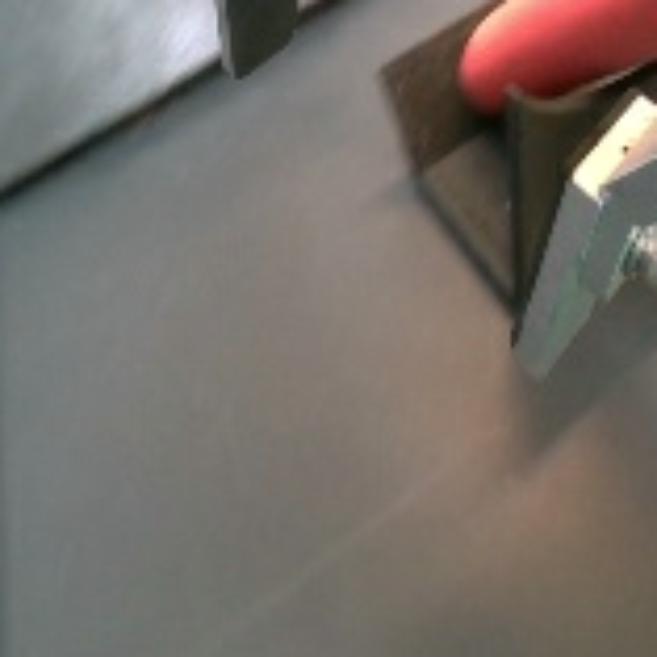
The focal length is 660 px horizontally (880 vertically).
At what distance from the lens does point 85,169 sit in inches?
14.75

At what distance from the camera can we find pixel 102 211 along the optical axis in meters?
0.35

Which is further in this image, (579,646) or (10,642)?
(10,642)

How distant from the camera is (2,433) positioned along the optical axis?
0.28 m

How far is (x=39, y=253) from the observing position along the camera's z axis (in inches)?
13.47

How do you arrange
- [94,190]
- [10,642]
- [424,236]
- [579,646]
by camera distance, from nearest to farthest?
[579,646] < [10,642] < [424,236] < [94,190]

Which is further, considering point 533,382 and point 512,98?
point 533,382

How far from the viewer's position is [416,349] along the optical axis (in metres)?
0.25

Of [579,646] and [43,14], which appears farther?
[43,14]

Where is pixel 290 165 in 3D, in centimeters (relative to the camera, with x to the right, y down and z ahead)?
(-1.9, -6.2, 32.9)

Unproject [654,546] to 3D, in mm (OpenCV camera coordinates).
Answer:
(96, 48, 191)

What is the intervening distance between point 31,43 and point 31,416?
0.18 m

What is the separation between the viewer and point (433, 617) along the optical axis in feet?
0.65

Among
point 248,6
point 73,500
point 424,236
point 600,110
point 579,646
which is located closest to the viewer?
point 248,6

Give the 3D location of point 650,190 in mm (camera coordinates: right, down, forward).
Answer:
(50, -16, 100)

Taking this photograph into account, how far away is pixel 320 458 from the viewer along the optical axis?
235mm

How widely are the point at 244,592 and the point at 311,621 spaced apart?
25 mm

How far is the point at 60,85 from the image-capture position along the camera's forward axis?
37.5 cm

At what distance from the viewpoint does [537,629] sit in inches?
7.38

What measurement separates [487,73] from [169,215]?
0.537 ft

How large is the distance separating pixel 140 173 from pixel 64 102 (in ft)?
0.20

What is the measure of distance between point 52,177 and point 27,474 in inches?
6.42

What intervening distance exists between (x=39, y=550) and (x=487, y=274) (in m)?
0.19
